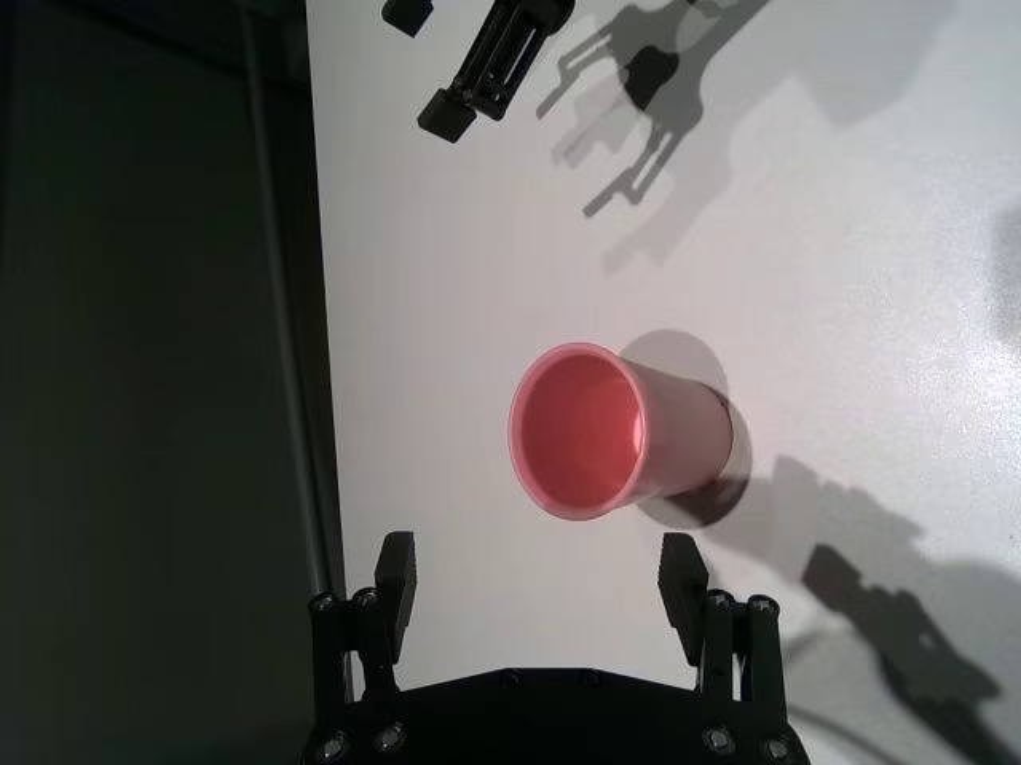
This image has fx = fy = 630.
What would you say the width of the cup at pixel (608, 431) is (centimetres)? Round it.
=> 6 centimetres
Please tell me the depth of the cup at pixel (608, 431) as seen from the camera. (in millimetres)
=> It's about 295 millimetres away.
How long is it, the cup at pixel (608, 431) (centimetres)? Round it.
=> My estimate is 9 centimetres.
